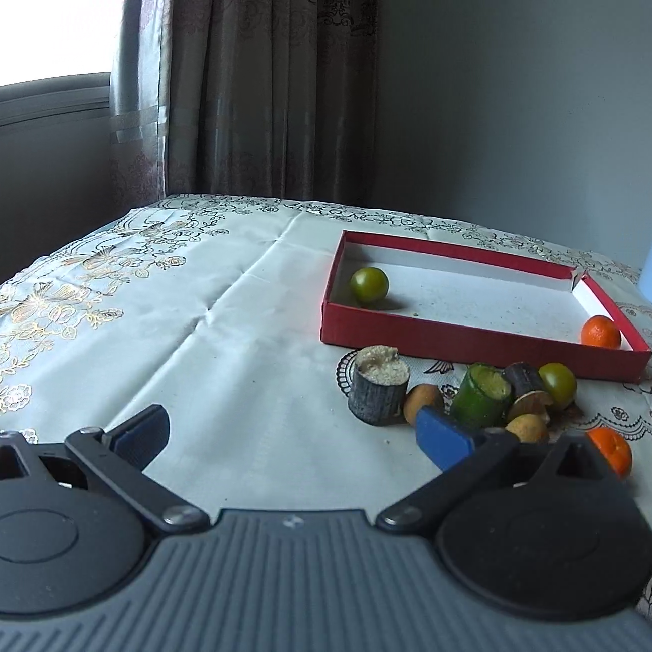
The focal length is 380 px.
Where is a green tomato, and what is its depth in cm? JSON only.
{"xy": [368, 281], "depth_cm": 31.6}
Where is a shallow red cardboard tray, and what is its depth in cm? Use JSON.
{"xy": [430, 270], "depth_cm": 40.5}
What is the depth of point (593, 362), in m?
0.231
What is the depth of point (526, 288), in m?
0.382
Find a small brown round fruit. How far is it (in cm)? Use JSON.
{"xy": [422, 394], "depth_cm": 20.1}
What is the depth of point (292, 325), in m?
0.297
